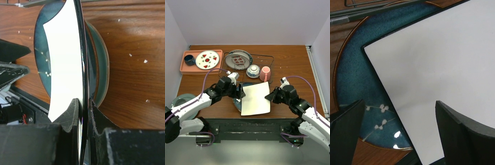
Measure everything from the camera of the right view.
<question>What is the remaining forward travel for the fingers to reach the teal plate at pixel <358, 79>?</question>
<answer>About 0.039 meters.</answer>
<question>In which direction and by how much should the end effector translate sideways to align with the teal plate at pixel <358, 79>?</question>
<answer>It's 0.054 meters to the left.</answer>
